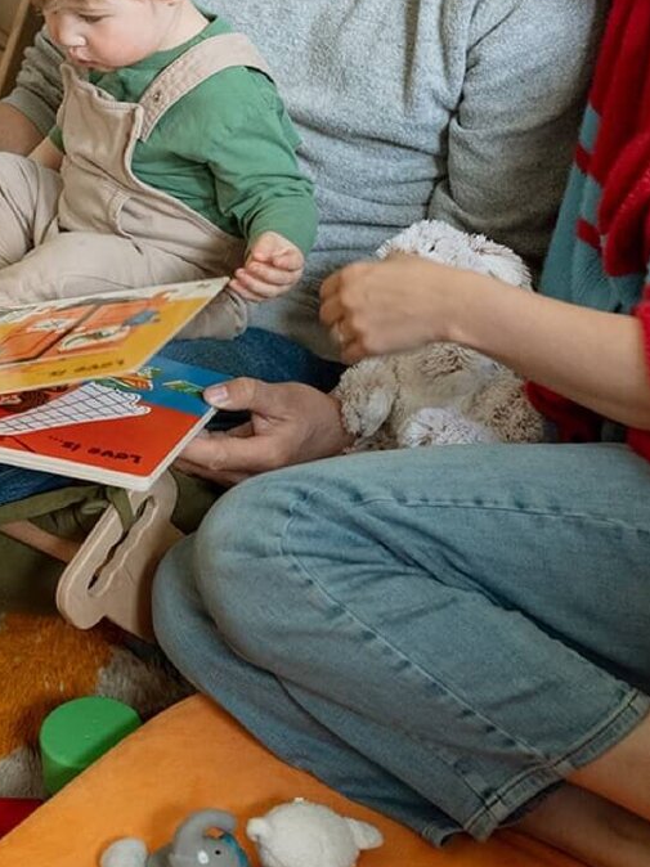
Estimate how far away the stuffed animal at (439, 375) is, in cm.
156.1
